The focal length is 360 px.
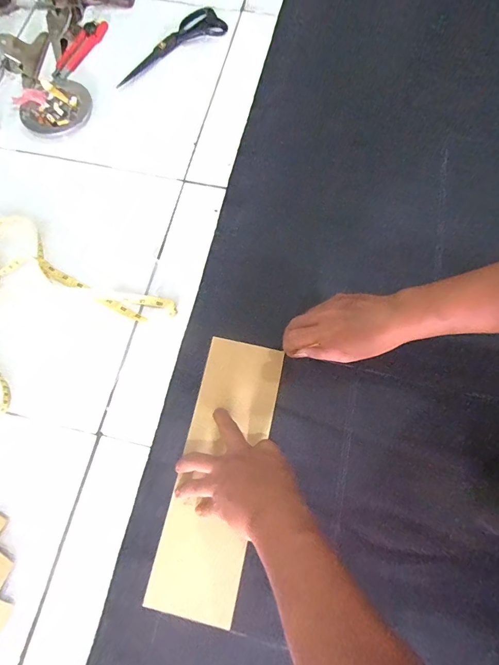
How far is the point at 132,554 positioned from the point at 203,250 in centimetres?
39.9

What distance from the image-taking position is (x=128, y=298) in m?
0.507

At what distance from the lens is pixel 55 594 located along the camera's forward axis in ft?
1.328

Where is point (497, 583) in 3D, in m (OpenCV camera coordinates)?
(0.267, 0.271, 0.389)

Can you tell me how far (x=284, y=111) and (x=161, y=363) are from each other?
42.0 cm

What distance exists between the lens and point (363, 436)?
453 mm

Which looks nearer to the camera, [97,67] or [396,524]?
[396,524]

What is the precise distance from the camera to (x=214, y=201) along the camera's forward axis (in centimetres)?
55.6

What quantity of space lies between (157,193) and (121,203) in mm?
57

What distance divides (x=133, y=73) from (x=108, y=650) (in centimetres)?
83.1

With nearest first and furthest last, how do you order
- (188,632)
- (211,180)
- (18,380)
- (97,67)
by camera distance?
(188,632), (18,380), (211,180), (97,67)

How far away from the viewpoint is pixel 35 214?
1.774ft

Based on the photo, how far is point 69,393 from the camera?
473 millimetres

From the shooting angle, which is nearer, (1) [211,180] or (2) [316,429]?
(2) [316,429]

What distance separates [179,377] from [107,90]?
516 millimetres

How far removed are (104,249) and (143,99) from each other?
28.7 cm

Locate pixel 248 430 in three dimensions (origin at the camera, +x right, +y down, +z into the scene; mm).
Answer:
(-1, 124, 453)

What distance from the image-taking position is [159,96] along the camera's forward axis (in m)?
0.615

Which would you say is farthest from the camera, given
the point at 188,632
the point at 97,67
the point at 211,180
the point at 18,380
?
the point at 97,67

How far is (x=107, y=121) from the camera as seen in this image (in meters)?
0.598

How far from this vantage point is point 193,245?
1.740 ft

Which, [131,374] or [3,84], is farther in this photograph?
[3,84]

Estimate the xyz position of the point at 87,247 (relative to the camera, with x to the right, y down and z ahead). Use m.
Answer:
(-0.240, -0.126, 0.534)
